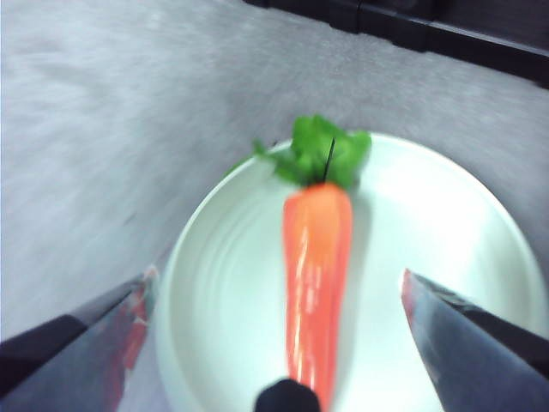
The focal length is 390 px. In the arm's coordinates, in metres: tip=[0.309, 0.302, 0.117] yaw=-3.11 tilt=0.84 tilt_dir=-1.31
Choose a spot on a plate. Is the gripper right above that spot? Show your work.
Plate: pixel (427, 219)
Going straight down, the gripper lands at: (314, 314)
Gap right in the image ≈ 0.064 m
Gap up in the image ≈ 0.056 m
Image right, in the arm's axes = (cos(yaw), sin(yaw)) = (cos(-3.11), sin(-3.11)) = (-1.000, -0.032)
Image up, in the arm's axes = (-sin(yaw), cos(yaw)) = (0.032, -1.000)
Move = gap right × image right + gap up × image up = 0.064 × (-1.000, -0.032) + 0.056 × (0.032, -1.000) = (-0.062, -0.058) m
Target = tip + move = (0.309, 0.302) + (-0.062, -0.058) = (0.247, 0.244) m
Distance to move = √((-0.062)² + (-0.058)²) = 0.085 m
Lined up (within 0.02 m)? 0.085 ≥ 0.02, so no
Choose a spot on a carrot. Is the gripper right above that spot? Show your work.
Carrot: pixel (322, 159)
Going straight down, the gripper lands at: (314, 314)
Gap right in the image ≈ 0.010 m
Gap up in the image ≈ 0.084 m
Image right, in the arm's axes = (cos(yaw), sin(yaw)) = (cos(-3.11), sin(-3.11)) = (-1.000, -0.032)
Image up, in the arm's axes = (-sin(yaw), cos(yaw)) = (0.032, -1.000)
Move = gap right × image right + gap up × image up = 0.010 × (-1.000, -0.032) + 0.084 × (0.032, -1.000) = (-0.007, -0.084) m
Target = tip + move = (0.309, 0.302) + (-0.007, -0.084) = (0.302, 0.218) m
Distance to move = √((-0.007)² + (-0.084)²) = 0.084 m
Lined up (within 0.02 m)? 0.084 ≥ 0.02, so no
